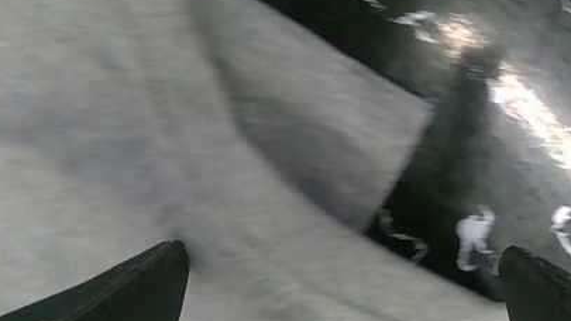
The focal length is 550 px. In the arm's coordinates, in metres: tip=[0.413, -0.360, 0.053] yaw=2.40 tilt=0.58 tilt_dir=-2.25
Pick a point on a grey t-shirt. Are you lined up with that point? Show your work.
Grey t-shirt: pixel (86, 79)
Going straight down, the gripper lands at: (345, 240)
Offset right in the picture: about -0.076 m
Offset up in the picture: about 0.044 m
Picture right, in the arm's axes = (cos(yaw), sin(yaw)) = (cos(2.40), sin(2.40)) = (-0.737, 0.675)
Picture up, in the arm's axes = (-sin(yaw), cos(yaw)) = (-0.675, -0.737)
Move = offset right * picture right + offset up * picture up = -0.076 * (-0.737, 0.675) + 0.044 * (-0.675, -0.737) = (0.026, -0.084) m
Goal = tip + move = (0.413, -0.360) + (0.026, -0.084) = (0.439, -0.444) m
Length of the move = sqrt(0.026^2 + (-0.084)^2) = 0.088 m
Lined up (within 0.02 m)? 0.088 >= 0.02, so no
